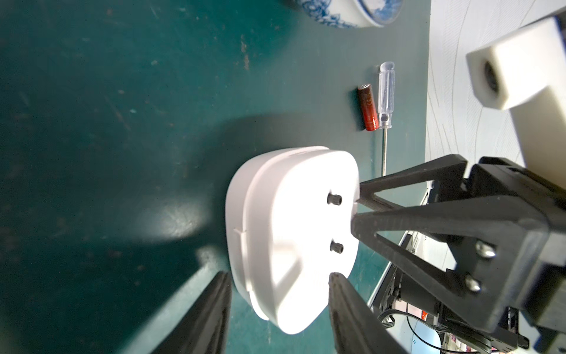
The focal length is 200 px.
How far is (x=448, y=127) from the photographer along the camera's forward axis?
483 mm

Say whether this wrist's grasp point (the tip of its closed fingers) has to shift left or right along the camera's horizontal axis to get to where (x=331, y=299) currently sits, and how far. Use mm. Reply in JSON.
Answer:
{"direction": "right", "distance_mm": 24}

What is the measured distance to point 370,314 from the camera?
2.73 inches

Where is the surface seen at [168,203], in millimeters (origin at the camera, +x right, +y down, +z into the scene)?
(-50, 13, 88)

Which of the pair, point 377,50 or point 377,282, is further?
point 377,282

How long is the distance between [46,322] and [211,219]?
0.200 feet

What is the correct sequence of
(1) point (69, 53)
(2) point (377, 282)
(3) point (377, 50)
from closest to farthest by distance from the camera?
(1) point (69, 53), (3) point (377, 50), (2) point (377, 282)

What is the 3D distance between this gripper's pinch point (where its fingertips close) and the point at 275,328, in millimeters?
79

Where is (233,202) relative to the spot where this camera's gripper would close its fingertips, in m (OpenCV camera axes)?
(-0.025, -0.036, 0.008)

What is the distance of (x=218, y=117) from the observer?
0.10 meters

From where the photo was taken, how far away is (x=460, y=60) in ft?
1.41

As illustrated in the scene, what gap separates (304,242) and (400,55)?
326mm

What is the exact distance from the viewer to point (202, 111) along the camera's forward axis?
0.10 m

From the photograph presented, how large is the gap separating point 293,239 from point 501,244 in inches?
4.08

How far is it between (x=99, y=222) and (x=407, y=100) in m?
0.41

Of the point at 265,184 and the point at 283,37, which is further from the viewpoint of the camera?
the point at 283,37

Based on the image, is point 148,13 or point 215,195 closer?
point 148,13

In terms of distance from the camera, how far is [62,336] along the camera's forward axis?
0.225 feet

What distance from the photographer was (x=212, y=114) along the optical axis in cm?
9.9

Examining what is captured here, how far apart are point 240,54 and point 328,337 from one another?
256 mm

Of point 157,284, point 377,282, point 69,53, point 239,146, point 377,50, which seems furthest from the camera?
point 377,282

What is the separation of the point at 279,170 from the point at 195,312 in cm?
6.1

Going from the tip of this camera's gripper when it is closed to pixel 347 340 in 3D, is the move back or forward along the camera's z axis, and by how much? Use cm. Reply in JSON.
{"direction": "back", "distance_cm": 2.0}

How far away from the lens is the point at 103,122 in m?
0.07

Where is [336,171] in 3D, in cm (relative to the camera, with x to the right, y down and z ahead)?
(3.4, 0.0, 11.8)

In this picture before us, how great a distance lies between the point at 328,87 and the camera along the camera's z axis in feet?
0.55

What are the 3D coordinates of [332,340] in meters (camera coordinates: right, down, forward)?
(0.058, 0.174, 0.218)
